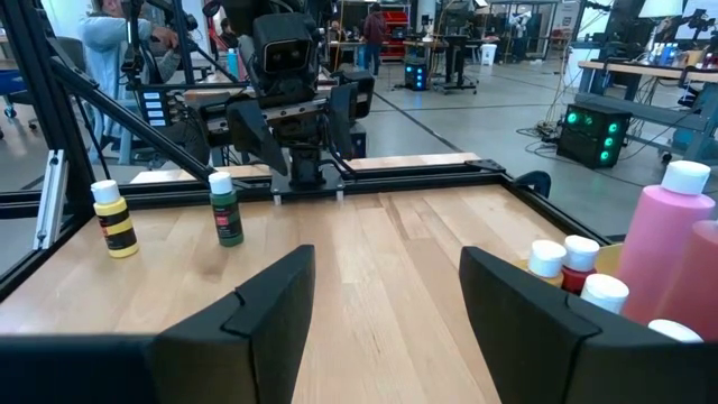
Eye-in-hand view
If the two were slid sideways, each keeping its distance from the camera, until they overlapped in the picture, which of the white cap at <687, 174> or the green paint bottle at <222, 196> would be partly hidden? Return JSON.
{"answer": "the green paint bottle"}
If the green paint bottle at <222, 196> stays put and the white cap at <687, 174> is nudged so they touch, which way is the white cap at <687, 174> nudged, left or right, as the camera sees it? Return JSON.
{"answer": "left"}
Would an on-camera flash light the white cap at <687, 174> more strongly than the green paint bottle at <222, 196>? Return JSON.
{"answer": "yes"}
Scanning the image column by column from right to left, which do you reach first, the green paint bottle at <222, 196> or the white cap at <687, 174>? Return JSON.
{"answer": "the white cap"}
